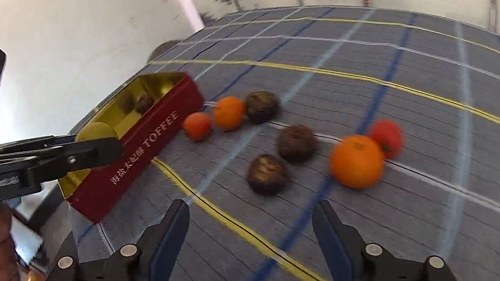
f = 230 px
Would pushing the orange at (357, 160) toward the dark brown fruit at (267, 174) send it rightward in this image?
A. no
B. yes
A
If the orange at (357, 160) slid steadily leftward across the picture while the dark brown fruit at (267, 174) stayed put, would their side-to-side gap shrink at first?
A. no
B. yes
B
